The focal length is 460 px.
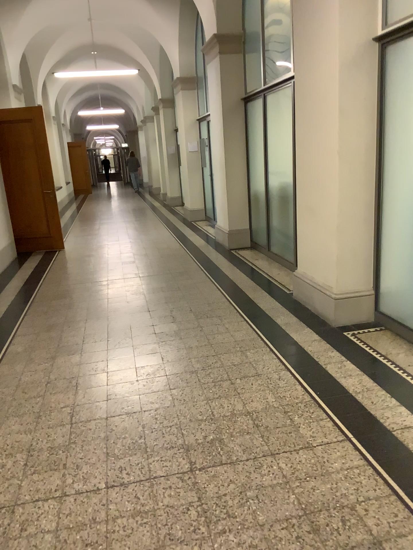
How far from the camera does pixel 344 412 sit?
255 centimetres

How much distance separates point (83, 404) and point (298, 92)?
2925 mm

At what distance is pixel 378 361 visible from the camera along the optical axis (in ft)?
10.2

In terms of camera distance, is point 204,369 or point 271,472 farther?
point 204,369

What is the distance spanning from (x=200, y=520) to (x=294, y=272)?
10.2 ft

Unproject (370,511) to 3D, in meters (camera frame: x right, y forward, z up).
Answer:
(0.66, 1.87, -0.97)

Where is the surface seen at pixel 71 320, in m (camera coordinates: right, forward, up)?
(-1.30, 4.36, -0.44)

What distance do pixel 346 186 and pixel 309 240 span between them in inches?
30.1

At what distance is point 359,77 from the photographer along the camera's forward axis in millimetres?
3391

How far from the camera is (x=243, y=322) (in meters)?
4.01

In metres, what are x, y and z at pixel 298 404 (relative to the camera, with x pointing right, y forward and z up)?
(0.54, 2.68, -0.76)

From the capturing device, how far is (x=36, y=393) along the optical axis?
3.02 meters

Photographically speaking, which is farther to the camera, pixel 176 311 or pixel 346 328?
pixel 176 311

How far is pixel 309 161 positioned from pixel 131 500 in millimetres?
2994

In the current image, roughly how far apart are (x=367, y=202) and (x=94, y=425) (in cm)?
263

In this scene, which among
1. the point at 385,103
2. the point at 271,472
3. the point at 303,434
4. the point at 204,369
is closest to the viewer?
the point at 271,472

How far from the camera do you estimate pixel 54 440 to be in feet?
8.18

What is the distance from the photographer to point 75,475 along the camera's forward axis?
2215 millimetres

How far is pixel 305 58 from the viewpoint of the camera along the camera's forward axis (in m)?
3.65

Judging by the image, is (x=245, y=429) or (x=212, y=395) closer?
(x=245, y=429)

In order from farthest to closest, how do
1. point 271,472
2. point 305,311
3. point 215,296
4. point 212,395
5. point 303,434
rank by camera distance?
point 215,296, point 305,311, point 212,395, point 303,434, point 271,472

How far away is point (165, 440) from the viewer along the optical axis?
242cm

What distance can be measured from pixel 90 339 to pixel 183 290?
1.39 m
